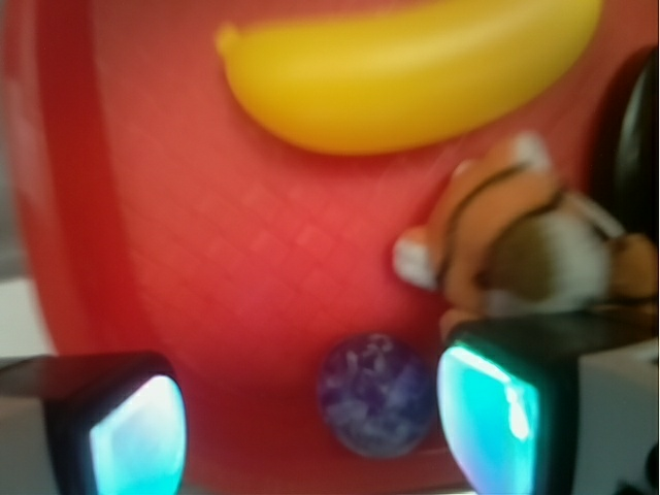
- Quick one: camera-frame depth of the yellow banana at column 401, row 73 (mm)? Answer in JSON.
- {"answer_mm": 70}
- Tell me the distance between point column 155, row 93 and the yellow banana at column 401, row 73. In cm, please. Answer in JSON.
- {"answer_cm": 6.4}
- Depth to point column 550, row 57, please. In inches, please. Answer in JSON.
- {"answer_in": 2.7}
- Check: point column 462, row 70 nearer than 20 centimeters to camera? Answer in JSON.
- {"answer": true}
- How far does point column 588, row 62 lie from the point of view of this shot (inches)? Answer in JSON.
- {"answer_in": 3.2}
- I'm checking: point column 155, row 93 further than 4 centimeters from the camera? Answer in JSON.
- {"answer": true}
